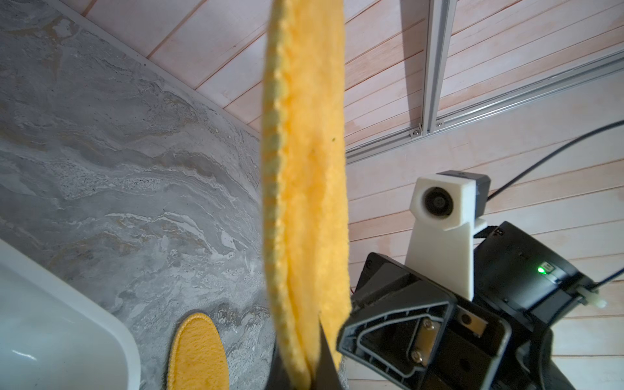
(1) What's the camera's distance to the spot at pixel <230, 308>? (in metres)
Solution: 0.314 m
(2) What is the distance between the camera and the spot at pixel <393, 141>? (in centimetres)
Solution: 67.2 cm
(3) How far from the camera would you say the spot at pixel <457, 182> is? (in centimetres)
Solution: 13.1 cm
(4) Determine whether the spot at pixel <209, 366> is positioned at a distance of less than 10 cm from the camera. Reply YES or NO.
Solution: NO
